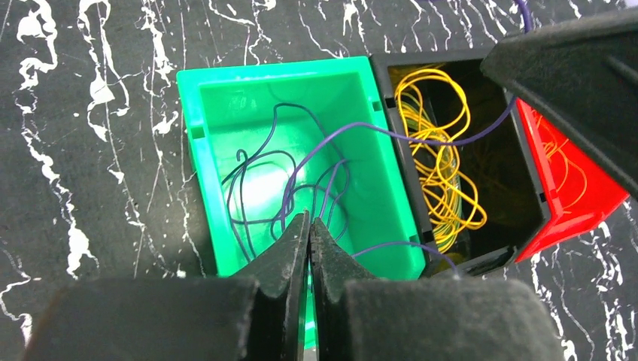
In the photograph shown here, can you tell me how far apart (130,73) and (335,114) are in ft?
0.511

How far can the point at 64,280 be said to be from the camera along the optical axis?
207mm

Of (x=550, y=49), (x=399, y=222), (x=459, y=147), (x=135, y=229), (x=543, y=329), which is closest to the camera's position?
(x=543, y=329)

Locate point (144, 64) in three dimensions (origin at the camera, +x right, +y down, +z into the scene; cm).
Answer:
(-12.7, -9.0, 24.3)

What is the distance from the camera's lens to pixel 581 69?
0.103 m

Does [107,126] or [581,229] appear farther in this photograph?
[581,229]

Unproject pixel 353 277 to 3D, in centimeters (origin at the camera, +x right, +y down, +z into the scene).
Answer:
(1.0, 2.4, 8.2)

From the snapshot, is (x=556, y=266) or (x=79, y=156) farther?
(x=556, y=266)

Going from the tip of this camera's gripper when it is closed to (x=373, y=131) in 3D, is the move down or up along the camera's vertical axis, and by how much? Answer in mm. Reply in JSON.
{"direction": "up", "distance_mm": 51}

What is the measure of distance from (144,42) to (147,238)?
14.8 cm

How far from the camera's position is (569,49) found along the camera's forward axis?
0.103 metres

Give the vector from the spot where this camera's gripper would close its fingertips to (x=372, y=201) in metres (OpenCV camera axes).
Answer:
(0.043, -0.005, 0.077)

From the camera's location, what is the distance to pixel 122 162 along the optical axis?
0.748 ft

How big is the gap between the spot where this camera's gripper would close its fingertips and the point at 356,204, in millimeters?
105

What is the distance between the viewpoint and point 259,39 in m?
0.276

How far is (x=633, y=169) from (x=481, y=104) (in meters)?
0.185

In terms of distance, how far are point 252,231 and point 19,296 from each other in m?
0.147

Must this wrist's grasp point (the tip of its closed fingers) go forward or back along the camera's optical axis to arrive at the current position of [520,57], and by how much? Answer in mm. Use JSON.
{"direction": "back", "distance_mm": 36}

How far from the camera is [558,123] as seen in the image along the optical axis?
11.2 centimetres

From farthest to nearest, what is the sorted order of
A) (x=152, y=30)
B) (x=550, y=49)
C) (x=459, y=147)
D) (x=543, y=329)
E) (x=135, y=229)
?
(x=459, y=147) → (x=152, y=30) → (x=135, y=229) → (x=550, y=49) → (x=543, y=329)

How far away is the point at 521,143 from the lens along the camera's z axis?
250 millimetres

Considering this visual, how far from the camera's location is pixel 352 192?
0.823 ft

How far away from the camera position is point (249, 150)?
25.4 centimetres

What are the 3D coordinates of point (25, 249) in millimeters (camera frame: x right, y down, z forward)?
(-182, 41, 203)

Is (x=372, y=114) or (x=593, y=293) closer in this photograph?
(x=372, y=114)

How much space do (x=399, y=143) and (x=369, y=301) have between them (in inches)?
7.20

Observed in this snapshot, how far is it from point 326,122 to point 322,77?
66mm
